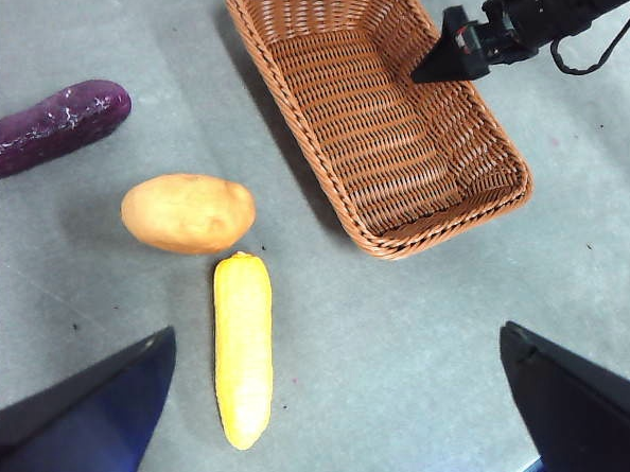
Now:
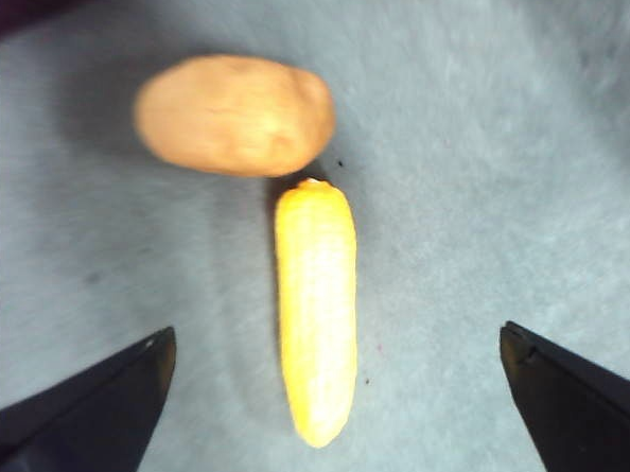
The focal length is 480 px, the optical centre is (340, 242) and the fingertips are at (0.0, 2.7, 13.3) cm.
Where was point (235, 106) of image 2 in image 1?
[186, 200]
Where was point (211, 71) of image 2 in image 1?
[172, 181]
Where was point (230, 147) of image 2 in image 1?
[182, 225]
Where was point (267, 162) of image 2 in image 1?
[207, 237]
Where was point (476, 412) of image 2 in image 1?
[374, 433]
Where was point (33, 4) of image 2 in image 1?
[55, 146]
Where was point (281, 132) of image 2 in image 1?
[217, 216]
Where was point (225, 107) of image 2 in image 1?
[179, 201]
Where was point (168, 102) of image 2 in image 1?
[141, 200]
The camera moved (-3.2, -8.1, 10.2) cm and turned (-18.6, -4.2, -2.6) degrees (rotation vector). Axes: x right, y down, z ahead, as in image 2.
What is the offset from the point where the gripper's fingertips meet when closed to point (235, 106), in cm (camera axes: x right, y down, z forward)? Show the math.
Same point in image 1: (186, 200)
Lens distortion: small
Corrected for the turn = (186, 200) rotated by (18.6, 4.2, 2.6) degrees = (218, 28)
Parallax in y = 28 - 106 = -78 px
Pixels from centre = 28 - 242 = -214 px
Depth = (focal length × move down - pixels from centre × move ahead) / parallax = (480 × (-8.1) - (-214) × 10.2) / (-78) = (-3888 - (-2182.8)) / (-78) = -1705.2 / (-78) = 21.9 cm
Right of the camera = (x - centre x) × depth / focal length = (235 - 340) × 21.9 / 480 = -4.8 cm
Down from the camera = (y - centre y) × depth / focal length = (106 - 242) × 21.9 / 480 = -6.2 cm
Offset = (right, down, depth) - fingertips = (-4.8, -6.2, 21.9) - (0.0, 2.7, 13.3) = (-4.8, -8.9, 8.6) cm
Between the fingers? no
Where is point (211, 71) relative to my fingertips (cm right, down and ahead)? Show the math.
Same point in image 1: (172, 181)
Lens distortion: small
Corrected for the turn = (172, 181) rotated by (18.6, 4.2, 2.6) degrees = (203, 5)
Parallax in y = 5 - 71 = -66 px
Pixels from centre = 5 - 242 = -237 px
Depth = (focal length × move down - pixels from centre × move ahead) / parallax = (480 × (-8.1) - (-237) × 10.2) / (-66) = (-3888 - (-2417.4)) / (-66) = -1470.6 / (-66) = 22.3 cm
Right of the camera = (x - centre x) × depth / focal length = (211 - 340) × 22.3 / 480 = -6.0 cm
Down from the camera = (y - centre y) × depth / focal length = (71 - 242) × 22.3 / 480 = -7.9 cm
Offset = (right, down, depth) - fingertips = (-6.0, -7.9, 22.3) - (0.0, 2.7, 13.3) = (-6.0, -10.6, 9.0) cm
Between the fingers? no
